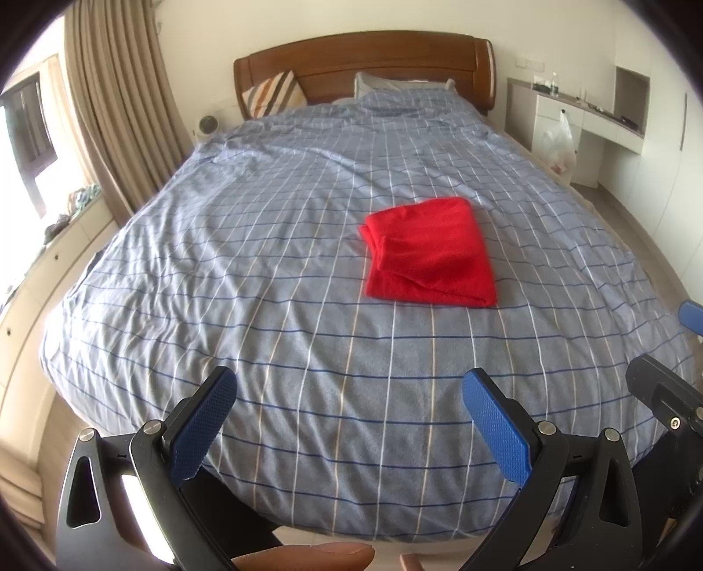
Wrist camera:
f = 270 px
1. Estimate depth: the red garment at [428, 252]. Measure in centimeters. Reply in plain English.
The distance between the camera and the red garment at [428, 252] comes out to 36.4 centimetres.
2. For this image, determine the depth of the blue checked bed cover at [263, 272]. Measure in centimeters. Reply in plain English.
The scene depth at the blue checked bed cover at [263, 272] is 43.9 centimetres.
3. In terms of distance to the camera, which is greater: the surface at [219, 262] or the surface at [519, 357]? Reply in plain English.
Given the surface at [219, 262] and the surface at [519, 357], the farther one from the lens is the surface at [219, 262].
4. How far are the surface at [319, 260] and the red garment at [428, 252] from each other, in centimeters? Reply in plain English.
The 3D distance between the surface at [319, 260] and the red garment at [428, 252] comes to 17.8 centimetres.
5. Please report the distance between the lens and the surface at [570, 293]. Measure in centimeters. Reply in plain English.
The surface at [570, 293] appears at a camera distance of 33.2 centimetres.
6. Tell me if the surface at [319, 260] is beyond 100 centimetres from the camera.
nope
